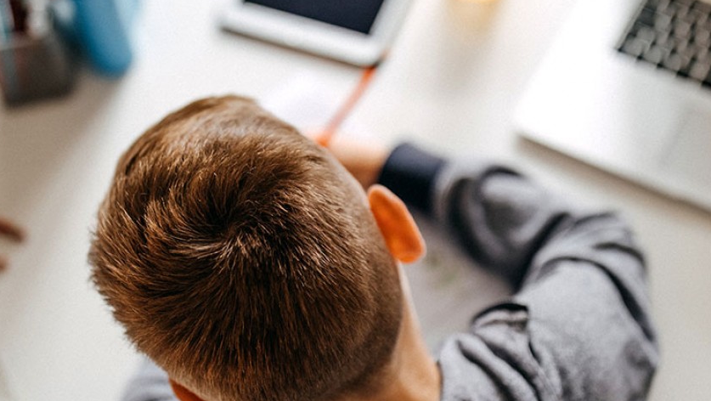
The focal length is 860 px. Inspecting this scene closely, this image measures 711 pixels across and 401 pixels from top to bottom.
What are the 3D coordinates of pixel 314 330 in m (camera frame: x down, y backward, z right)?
(0.08, -0.55, -0.03)

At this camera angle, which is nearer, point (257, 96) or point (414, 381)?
point (414, 381)

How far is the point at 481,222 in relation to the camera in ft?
2.76

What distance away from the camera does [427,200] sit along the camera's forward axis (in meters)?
0.86

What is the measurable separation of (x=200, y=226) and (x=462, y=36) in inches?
22.1

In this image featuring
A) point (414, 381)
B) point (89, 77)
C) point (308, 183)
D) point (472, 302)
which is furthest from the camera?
point (89, 77)

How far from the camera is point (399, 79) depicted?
984mm

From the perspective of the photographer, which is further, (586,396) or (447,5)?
(447,5)

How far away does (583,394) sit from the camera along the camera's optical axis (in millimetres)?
686

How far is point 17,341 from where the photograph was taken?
0.83 metres

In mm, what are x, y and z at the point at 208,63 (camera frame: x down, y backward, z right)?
(-159, -1000, -171)

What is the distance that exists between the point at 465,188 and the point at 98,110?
17.0 inches

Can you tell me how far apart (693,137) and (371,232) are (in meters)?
0.45

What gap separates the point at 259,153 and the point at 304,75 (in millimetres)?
437

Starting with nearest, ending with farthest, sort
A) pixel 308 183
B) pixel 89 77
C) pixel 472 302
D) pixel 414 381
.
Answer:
pixel 308 183
pixel 414 381
pixel 472 302
pixel 89 77

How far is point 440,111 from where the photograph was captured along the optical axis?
3.14 feet

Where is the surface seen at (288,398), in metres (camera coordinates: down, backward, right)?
(0.13, -0.57, -0.04)

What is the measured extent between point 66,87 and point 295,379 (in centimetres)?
56

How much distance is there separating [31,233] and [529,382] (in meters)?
0.54

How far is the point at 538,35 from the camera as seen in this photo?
1.00m

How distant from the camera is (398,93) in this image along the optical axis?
38.3 inches

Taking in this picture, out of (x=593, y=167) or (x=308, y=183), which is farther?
(x=593, y=167)

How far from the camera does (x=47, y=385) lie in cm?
80
